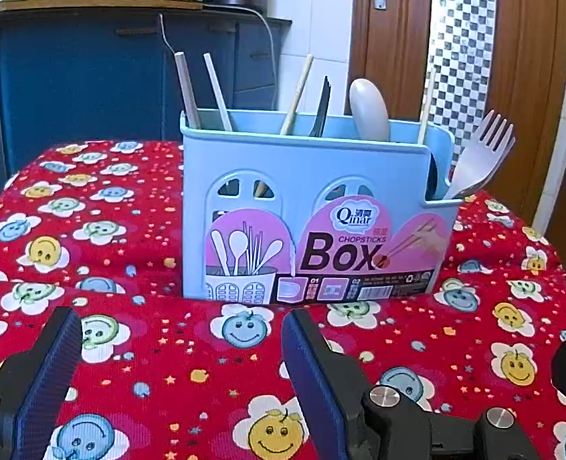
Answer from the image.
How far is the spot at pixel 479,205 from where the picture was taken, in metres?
0.456 m from the camera.
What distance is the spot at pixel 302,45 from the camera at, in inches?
The depth is 61.2 in.
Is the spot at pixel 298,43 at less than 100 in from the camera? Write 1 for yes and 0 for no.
1
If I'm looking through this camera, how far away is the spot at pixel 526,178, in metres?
Roughly 1.402 m from the viewpoint.
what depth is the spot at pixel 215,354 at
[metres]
It's about 0.213 m away.
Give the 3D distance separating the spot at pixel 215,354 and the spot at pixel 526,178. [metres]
I get 1.573 m.
